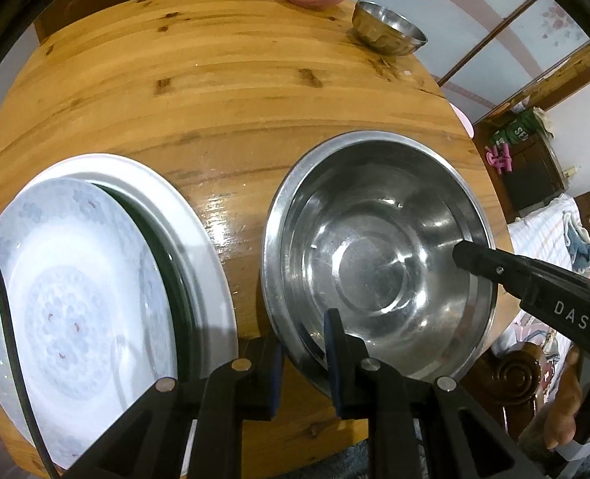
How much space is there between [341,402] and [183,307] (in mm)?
88

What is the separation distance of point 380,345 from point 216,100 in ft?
0.730

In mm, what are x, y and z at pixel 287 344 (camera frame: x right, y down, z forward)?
(-3, 43, 96)

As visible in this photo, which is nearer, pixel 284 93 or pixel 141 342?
pixel 141 342

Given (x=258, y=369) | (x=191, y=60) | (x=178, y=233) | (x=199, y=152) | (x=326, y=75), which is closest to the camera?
(x=258, y=369)

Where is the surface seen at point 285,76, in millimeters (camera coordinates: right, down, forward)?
(-10, -158, 203)

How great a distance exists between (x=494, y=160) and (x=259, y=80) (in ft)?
7.035

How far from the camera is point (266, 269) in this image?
0.100 m

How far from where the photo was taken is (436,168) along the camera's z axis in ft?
0.455

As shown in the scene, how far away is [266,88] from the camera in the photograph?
19.2 cm

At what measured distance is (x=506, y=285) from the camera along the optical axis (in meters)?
0.105

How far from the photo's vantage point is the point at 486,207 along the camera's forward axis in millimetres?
240

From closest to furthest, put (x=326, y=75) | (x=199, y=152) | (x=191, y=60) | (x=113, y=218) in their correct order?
1. (x=113, y=218)
2. (x=199, y=152)
3. (x=191, y=60)
4. (x=326, y=75)

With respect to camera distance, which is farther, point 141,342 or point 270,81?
point 270,81

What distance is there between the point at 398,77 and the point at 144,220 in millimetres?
333

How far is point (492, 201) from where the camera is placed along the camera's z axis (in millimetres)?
249

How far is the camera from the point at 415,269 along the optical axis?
0.164 meters

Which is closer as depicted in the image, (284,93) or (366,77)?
(284,93)

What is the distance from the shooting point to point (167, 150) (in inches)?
6.11

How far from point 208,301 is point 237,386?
0.064m

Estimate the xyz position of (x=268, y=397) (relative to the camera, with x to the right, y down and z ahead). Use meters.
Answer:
(-0.008, 0.048, 0.065)

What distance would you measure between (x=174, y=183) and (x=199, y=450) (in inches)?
6.02

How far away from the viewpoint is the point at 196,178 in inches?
6.13
